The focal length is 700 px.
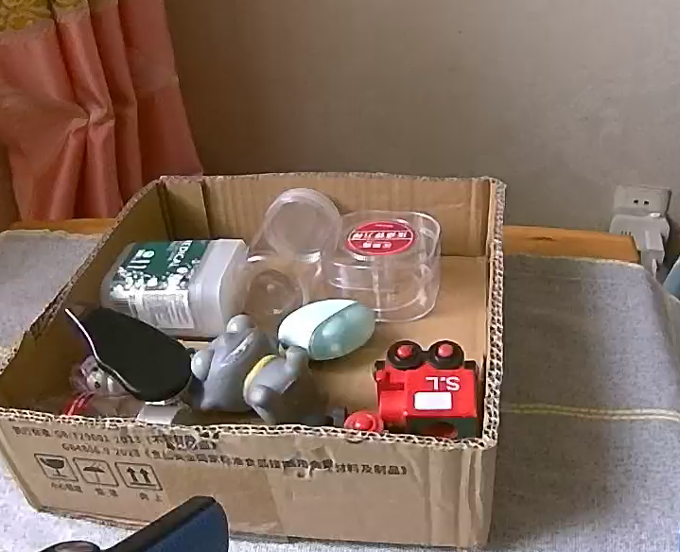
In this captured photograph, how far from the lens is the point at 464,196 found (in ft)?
1.56

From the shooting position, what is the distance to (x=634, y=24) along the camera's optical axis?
85.6 centimetres

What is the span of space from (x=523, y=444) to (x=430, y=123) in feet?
2.38

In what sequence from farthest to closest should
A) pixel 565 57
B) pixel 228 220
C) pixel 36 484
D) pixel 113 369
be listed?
1. pixel 565 57
2. pixel 228 220
3. pixel 113 369
4. pixel 36 484

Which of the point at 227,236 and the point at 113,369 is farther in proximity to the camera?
the point at 227,236

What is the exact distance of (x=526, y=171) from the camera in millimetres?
1028

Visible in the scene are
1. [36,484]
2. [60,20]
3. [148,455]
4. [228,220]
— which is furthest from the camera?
[60,20]

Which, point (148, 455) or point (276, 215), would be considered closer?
point (148, 455)

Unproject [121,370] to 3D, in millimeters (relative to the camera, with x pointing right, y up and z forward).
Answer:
(-118, -48, 364)

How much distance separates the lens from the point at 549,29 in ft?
2.94

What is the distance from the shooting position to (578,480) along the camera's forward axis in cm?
34.4

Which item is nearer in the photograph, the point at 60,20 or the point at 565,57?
the point at 60,20

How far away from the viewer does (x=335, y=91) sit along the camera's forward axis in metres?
1.02

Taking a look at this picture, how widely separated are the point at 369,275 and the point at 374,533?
0.16m

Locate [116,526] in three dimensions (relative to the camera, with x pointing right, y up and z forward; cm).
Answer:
(-12.2, -12.8, 34.3)

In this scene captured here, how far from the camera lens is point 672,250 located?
0.98 meters

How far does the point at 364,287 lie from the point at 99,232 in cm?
28.3

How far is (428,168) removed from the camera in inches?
41.77

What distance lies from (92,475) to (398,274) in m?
0.21

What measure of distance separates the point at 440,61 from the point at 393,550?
78.2cm

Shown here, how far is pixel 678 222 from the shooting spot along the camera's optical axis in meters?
1.00

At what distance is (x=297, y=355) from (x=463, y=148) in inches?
29.37

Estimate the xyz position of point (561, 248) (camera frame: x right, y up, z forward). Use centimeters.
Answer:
(16.9, 2.3, 52.4)
